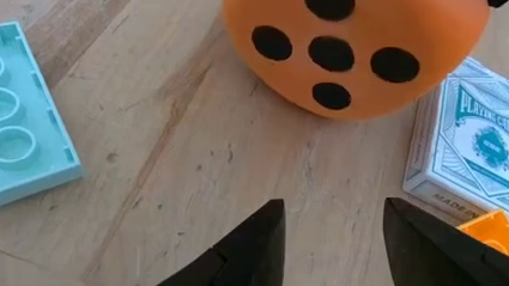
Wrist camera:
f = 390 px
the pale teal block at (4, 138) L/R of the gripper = Left
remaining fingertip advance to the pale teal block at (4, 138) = 20 mm
